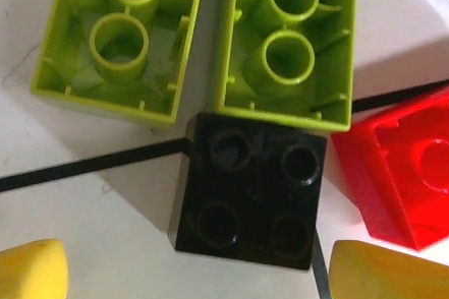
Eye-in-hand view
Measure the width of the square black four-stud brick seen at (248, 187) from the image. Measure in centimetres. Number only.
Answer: 3.1
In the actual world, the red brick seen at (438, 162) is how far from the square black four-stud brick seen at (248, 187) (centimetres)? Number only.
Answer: 4.8
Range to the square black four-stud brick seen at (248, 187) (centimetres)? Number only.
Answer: 9.0
